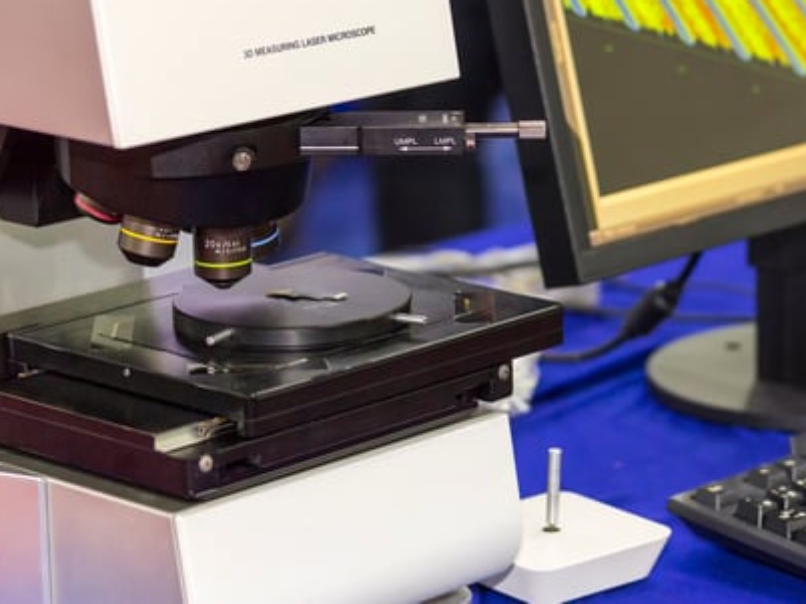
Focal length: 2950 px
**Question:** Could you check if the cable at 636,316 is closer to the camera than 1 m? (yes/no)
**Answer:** No.

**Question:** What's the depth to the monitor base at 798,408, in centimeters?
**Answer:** 183.1 cm.

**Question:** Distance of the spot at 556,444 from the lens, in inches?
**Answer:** 71.0 in.

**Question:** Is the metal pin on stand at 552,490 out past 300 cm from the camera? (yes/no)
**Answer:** No.

